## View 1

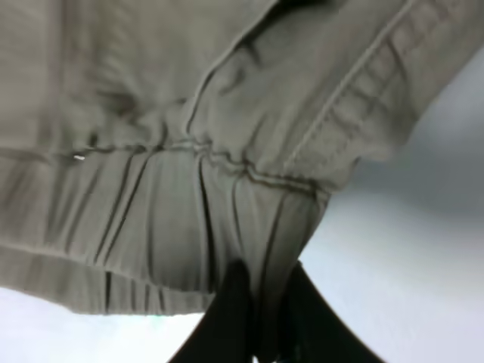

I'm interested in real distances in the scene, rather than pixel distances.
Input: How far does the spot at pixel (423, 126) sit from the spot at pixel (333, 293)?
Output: They're about 3.1 inches apart.
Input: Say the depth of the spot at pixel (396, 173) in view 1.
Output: It's 7.6 inches away.
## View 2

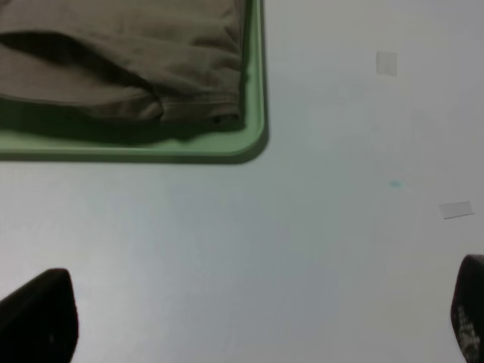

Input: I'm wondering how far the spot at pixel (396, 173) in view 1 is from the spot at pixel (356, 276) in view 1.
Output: Roughly 1.8 inches in a straight line.
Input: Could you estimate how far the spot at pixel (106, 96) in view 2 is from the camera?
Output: 14.5 inches.
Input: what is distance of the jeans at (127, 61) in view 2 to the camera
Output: It's about 14.3 inches away.
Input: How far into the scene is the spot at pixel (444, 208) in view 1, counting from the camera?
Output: The spot at pixel (444, 208) in view 1 sits about 7.5 inches away.
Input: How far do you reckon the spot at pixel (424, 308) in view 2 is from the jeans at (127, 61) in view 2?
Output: Close to 11.5 inches.
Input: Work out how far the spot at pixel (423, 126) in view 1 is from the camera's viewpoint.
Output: 7.4 inches from the camera.
